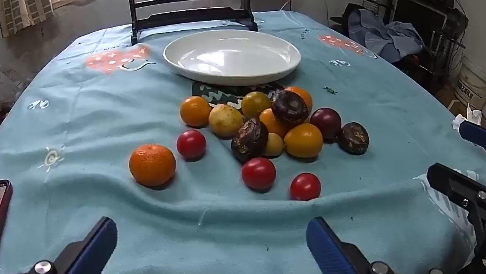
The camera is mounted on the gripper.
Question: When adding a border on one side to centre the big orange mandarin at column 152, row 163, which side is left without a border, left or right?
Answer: right

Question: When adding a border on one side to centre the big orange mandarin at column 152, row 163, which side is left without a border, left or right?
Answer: right

